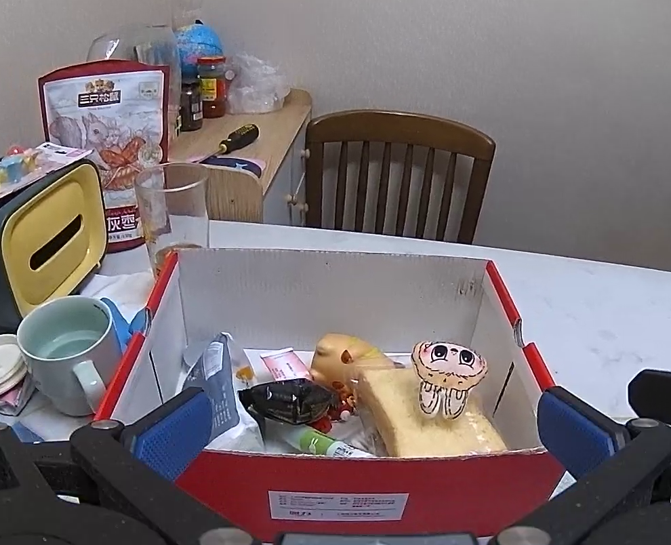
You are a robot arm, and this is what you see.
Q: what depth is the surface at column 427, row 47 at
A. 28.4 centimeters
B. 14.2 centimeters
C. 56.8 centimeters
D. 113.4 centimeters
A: D.
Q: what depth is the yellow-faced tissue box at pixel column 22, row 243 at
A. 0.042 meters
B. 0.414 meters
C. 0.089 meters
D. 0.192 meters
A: B.
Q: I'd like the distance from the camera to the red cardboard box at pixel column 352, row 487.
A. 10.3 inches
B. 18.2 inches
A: A.
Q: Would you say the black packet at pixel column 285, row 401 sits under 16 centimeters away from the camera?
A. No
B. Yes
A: A.
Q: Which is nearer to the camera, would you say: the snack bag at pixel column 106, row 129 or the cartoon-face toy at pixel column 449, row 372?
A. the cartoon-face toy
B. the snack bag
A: A.
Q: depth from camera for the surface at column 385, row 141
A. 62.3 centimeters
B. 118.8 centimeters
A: B.
